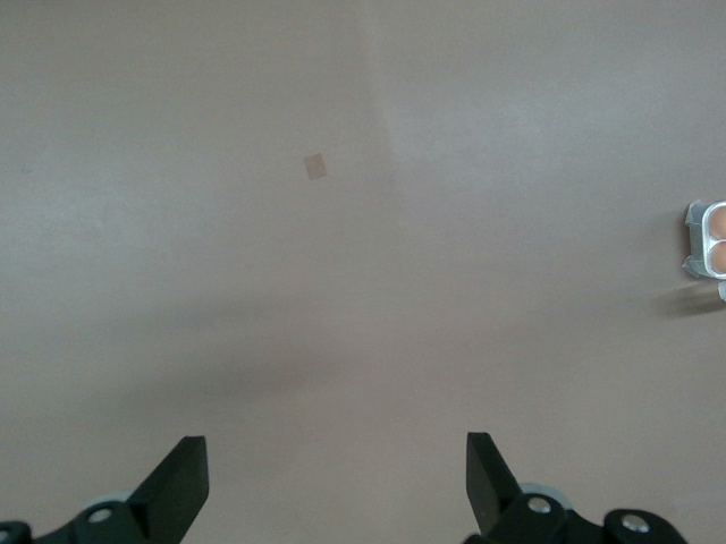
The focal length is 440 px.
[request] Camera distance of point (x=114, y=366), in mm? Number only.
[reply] 595
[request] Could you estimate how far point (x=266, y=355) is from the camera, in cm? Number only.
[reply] 59.6
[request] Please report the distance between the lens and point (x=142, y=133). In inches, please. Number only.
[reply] 21.7
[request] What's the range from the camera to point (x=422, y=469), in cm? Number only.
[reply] 62.4
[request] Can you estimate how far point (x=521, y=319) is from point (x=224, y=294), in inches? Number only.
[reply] 15.8
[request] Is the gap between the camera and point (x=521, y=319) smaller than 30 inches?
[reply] Yep
